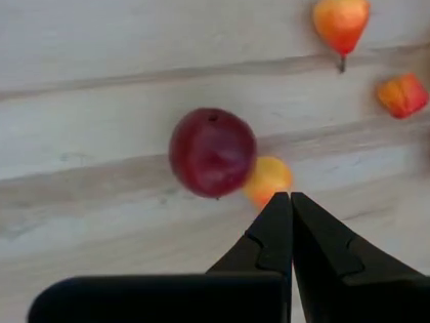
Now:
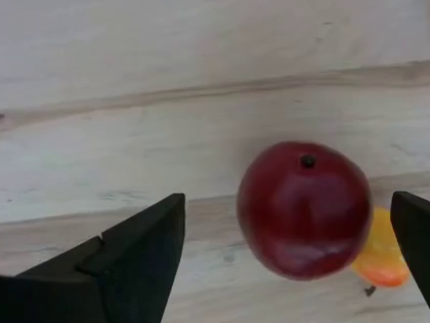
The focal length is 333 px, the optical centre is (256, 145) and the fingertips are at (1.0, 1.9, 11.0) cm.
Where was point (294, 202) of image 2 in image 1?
[206, 142]
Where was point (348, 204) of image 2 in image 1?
[240, 143]
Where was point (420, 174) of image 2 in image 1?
[292, 133]
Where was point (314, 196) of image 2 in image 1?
[218, 138]
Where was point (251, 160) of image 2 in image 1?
[176, 123]
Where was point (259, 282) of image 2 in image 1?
[184, 217]
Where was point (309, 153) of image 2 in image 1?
[214, 113]
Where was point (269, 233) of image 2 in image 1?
[192, 165]
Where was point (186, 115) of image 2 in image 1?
[124, 95]
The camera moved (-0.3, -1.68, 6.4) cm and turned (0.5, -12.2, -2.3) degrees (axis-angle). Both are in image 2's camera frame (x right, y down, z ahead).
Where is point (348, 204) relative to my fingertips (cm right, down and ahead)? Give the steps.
Match in image 1: (240, 143)
Lens distortion: small
Corrected for the turn = (240, 143) rotated by (-0.5, 12.2, 2.3) degrees = (311, 147)
Parallax in y = 147 - 204 = -57 px
Pixels from centre = 147 - 145 = 2 px
Depth = (focal length · move down - pixels from centre · move ahead) / parallax = (333 · (-1.68) - 2 · 6.4) / (-57) = (-559.44 - 12.8) / (-57) = -572.24 / (-57) = 10.0 cm
Right of the camera = (x - centre x) · depth / focal length = (348 - 256) · 10.0 / 333 = 2.8 cm
Down from the camera = (y - centre y) · depth / focal length = (204 - 145) · 10.0 / 333 = 1.8 cm
Offset = (right, down, depth) - fingertips = (2.8, 1.8, 10.0) - (1.0, 1.9, 11.0) = (1.8, -0.1, -1.0) cm
Between the fingers? yes
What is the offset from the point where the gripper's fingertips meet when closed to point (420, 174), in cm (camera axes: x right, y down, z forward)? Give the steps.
Match in image 1: (292, 133)
Lens distortion: small
Corrected for the turn = (292, 133) rotated by (-0.5, 12.2, 2.3) degrees = (367, 138)
Parallax in x = 367 - 420 = -53 px
Pixels from centre = 367 - 256 = 111 px
Depth = (focal length · move right - pixels from centre · move ahead) / parallax = (333 · (-0.3) - 111 · 6.4) / (-53) = (-99.9 - 710.4) / (-53) = -810.3 / (-53) = 15.3 cm
Right of the camera = (x - centre x) · depth / focal length = (420 - 256) · 15.3 / 333 = 7.5 cm
Down from the camera = (y - centre y) · depth / focal length = (174 - 145) · 15.3 / 333 = 1.3 cm
Offset = (right, down, depth) - fingertips = (7.5, 1.3, 15.3) - (1.0, 1.9, 11.0) = (6.5, -0.6, 4.3) cm
Between the fingers? no
